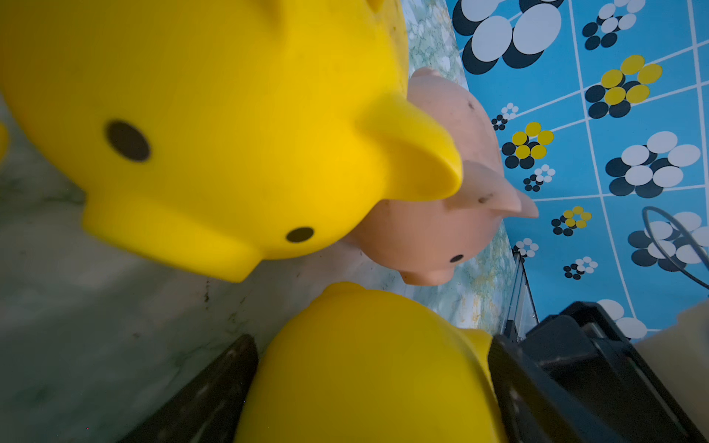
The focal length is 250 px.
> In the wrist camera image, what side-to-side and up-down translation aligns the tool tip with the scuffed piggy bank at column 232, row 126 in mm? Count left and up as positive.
+28, +79
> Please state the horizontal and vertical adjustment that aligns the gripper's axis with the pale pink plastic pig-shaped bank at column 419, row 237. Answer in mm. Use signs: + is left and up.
-26, +21
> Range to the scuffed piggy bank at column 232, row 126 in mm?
51
